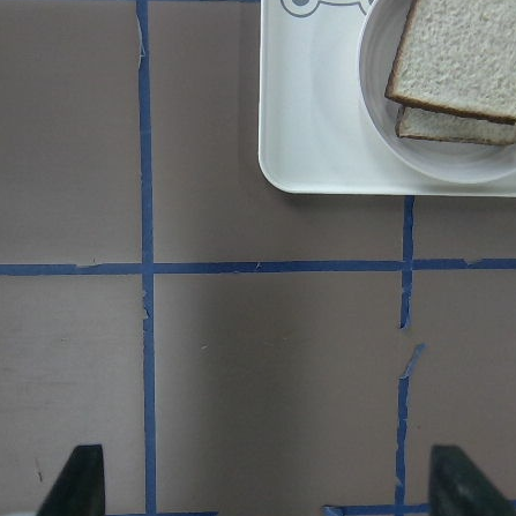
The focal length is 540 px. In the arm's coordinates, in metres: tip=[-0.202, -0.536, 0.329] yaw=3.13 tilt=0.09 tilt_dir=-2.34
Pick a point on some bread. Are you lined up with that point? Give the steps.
Bread: pixel (468, 39)
Going straight down, the gripper lands at: (216, 311)
Error right in the image ≈ 0.213 m
Error up in the image ≈ 0.226 m
Image right, in the arm's axes = (cos(yaw), sin(yaw)) = (cos(3.13), sin(3.13)) = (-1.000, 0.012)
Image up, in the arm's axes = (-sin(yaw), cos(yaw)) = (-0.012, -1.000)
Move = error right × image right + error up × image up = 0.213 × (-1.000, 0.012) + 0.226 × (-0.012, -1.000) = (-0.216, -0.223) m
Goal = tip + move = (-0.202, -0.536) + (-0.216, -0.223) = (-0.418, -0.759) m
Distance to move = √((-0.216)² + (-0.223)²) = 0.310 m
Lined up (within 0.02 m)? 0.310 ≥ 0.02, so no
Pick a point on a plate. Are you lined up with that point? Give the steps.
Plate: pixel (461, 163)
Going straight down, the gripper lands at: (216, 311)
Error right in the image ≈ 0.228 m
Error up in the image ≈ 0.130 m
Image right, in the arm's axes = (cos(yaw), sin(yaw)) = (cos(3.13), sin(3.13)) = (-1.000, 0.012)
Image up, in the arm's axes = (-sin(yaw), cos(yaw)) = (-0.012, -1.000)
Move = error right × image right + error up × image up = 0.228 × (-1.000, 0.012) + 0.130 × (-0.012, -1.000) = (-0.230, -0.127) m
Goal = tip + move = (-0.202, -0.536) + (-0.230, -0.127) = (-0.432, -0.663) m
Distance to move = √((-0.230)² + (-0.127)²) = 0.263 m
Lined up (within 0.02 m)? 0.263 ≥ 0.02, so no
